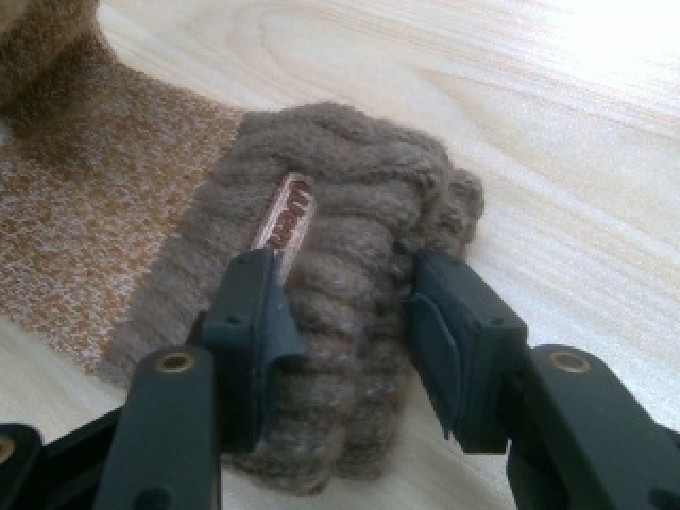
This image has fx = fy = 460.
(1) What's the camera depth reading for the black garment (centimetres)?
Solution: I don't see a black garment.
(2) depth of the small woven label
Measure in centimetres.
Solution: 10.2 cm or so.
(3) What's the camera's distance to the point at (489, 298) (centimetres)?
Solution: I'd estimate 8.0 cm.
